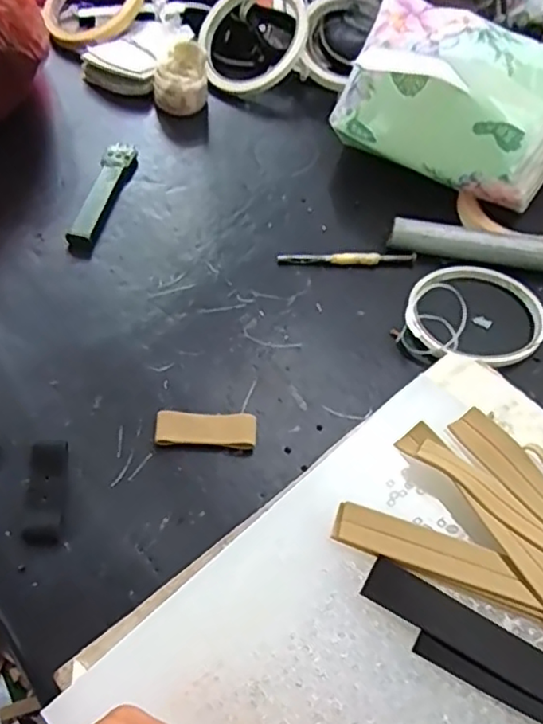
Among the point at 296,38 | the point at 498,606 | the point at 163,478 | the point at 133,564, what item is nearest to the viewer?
the point at 498,606

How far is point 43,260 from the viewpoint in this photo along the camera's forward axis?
0.450 metres

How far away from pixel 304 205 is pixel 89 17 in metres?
0.283

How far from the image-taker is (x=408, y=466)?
1.059 ft

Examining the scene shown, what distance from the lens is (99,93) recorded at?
22.15 inches

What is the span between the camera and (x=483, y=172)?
466mm

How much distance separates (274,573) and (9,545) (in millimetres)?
151

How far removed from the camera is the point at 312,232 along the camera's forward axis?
48.3 centimetres

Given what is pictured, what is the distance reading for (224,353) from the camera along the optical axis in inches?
16.20

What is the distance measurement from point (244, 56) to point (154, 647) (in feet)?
1.656

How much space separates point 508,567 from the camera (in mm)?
291

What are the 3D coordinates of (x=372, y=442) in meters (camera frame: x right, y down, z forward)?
(0.050, 0.045, 0.329)

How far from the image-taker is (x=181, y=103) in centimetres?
53.5

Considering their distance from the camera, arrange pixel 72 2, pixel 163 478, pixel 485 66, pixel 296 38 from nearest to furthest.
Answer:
pixel 163 478, pixel 485 66, pixel 296 38, pixel 72 2

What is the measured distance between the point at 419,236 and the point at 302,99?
0.193 m

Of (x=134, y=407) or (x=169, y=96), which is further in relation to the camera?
(x=169, y=96)

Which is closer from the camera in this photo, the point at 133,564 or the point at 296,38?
the point at 133,564

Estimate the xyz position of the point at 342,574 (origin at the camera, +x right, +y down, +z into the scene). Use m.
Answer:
(0.032, 0.102, 0.286)

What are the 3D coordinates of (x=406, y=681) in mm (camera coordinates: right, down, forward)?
(58, 141, 263)

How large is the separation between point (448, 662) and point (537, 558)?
0.065 metres

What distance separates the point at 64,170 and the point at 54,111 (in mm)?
63

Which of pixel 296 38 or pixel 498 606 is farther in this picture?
pixel 296 38

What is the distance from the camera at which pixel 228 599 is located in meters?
0.273
